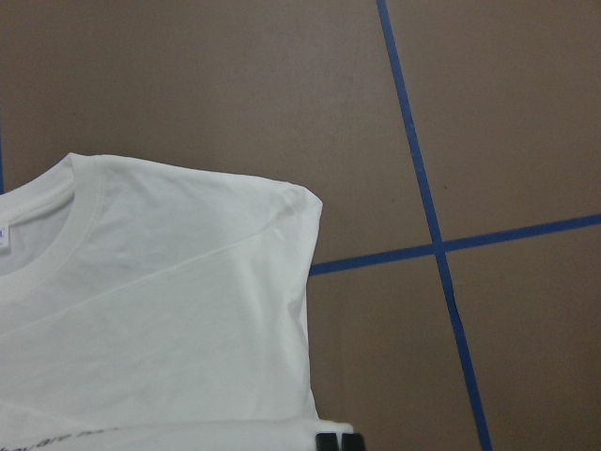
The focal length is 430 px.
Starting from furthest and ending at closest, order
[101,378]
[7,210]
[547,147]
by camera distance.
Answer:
[547,147] > [7,210] > [101,378]

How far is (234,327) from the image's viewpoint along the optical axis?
381 millimetres

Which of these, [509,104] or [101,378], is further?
[509,104]

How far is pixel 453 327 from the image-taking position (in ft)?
1.302

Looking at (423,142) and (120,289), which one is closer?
(120,289)

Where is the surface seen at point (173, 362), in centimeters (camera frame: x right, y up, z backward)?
(-11.1, -11.9, -37.4)

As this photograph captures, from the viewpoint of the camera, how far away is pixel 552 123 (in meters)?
0.446

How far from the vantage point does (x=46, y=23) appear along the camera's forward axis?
0.436 m

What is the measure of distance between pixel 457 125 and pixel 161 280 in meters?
0.325

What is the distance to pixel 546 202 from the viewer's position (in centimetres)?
42.8

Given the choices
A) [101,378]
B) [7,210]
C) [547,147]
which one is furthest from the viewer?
[547,147]

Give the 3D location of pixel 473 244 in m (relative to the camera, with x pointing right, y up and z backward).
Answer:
(0.164, -0.020, -0.414)

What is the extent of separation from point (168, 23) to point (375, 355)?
0.384 meters

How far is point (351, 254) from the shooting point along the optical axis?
1.330 ft

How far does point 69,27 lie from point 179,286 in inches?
11.27

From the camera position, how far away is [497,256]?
0.413 metres

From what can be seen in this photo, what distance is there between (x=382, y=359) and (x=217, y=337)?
14.8 cm

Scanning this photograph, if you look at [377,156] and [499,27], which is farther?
[499,27]

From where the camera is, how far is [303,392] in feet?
1.217

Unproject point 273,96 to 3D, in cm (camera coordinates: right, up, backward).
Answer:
(-2.8, 12.8, -43.4)

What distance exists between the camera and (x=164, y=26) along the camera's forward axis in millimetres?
443

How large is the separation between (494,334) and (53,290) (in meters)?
0.397

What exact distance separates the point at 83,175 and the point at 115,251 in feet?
0.259
